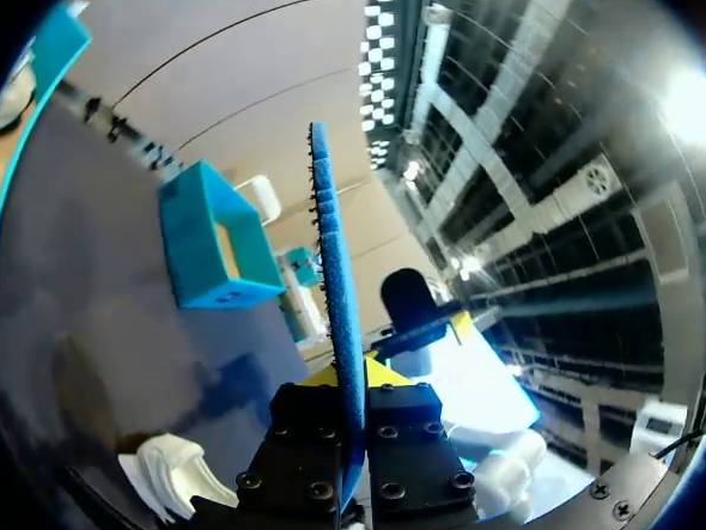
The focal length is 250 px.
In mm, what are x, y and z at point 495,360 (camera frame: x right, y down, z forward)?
(1039, 704, 1542)

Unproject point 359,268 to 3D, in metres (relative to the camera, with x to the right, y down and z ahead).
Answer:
(0.066, 0.036, 2.551)

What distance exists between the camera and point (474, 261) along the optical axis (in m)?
5.882

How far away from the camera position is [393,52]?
3776mm

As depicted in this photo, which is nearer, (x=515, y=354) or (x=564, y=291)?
(x=564, y=291)

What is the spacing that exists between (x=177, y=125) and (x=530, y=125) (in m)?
4.908

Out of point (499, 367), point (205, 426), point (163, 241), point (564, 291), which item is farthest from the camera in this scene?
point (564, 291)

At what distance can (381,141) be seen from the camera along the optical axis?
20.358 feet

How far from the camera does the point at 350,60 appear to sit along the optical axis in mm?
1499

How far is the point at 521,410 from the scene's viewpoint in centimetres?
120.4

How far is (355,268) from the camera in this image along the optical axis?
100.68 inches

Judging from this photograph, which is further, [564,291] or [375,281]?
[564,291]

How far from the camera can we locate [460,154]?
4.684 metres

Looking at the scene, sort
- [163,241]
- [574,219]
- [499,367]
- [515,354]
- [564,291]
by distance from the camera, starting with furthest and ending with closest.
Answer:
[515,354] > [564,291] > [574,219] > [499,367] > [163,241]

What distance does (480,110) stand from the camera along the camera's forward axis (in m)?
3.601

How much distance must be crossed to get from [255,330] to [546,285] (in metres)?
5.397

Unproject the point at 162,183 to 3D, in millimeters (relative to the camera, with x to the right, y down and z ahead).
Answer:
(-481, -201, 478)

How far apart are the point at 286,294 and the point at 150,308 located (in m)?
1.662

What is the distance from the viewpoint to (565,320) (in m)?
3.637

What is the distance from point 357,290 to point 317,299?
394mm

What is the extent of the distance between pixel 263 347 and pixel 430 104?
5.967 meters

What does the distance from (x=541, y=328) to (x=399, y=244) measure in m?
4.475

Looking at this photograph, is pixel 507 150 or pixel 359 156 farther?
pixel 507 150
